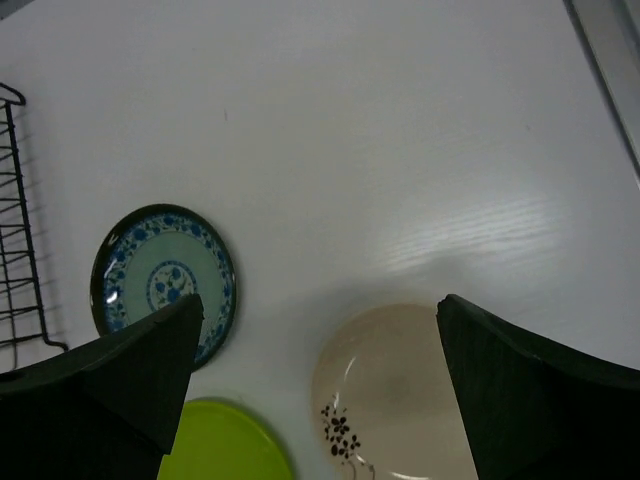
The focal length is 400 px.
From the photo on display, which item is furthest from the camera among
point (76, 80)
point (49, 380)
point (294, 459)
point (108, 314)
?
point (76, 80)

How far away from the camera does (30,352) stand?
39.5 cm

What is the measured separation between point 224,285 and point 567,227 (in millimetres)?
263

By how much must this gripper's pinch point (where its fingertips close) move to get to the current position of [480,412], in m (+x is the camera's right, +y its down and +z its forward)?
(0.046, 0.026, -0.039)

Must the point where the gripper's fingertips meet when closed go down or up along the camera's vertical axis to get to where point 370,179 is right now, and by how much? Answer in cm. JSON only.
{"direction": "up", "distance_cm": 7.2}

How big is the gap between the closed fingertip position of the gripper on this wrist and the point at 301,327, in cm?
17.3

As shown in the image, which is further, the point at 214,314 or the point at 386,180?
the point at 214,314

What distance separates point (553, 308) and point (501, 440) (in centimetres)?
20.2

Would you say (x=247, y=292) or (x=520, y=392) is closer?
(x=520, y=392)

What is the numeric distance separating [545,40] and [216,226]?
0.952ft

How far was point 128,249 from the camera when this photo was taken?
0.360 m

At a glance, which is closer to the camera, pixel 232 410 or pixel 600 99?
pixel 600 99

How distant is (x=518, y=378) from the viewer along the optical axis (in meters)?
0.088

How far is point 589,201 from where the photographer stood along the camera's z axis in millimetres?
264

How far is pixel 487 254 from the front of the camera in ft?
0.918

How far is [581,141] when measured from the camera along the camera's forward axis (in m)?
0.267

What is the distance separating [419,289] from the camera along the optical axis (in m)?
0.292

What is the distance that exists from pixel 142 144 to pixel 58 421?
35.0 cm

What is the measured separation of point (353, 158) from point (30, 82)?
1.204ft

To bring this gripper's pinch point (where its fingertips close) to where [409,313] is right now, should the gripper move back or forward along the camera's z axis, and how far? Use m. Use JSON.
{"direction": "forward", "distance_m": 0.137}

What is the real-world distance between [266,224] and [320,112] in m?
0.102

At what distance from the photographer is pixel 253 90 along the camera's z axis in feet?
1.110

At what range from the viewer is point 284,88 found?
330mm

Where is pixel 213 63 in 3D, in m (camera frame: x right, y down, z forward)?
(-0.102, -0.163, 0.351)

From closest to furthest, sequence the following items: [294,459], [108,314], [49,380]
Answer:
[49,380] < [294,459] < [108,314]

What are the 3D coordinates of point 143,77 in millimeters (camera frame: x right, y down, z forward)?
(-176, -160, 372)

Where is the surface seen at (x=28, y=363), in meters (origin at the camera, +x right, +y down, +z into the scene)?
(-0.303, 0.120, 0.395)
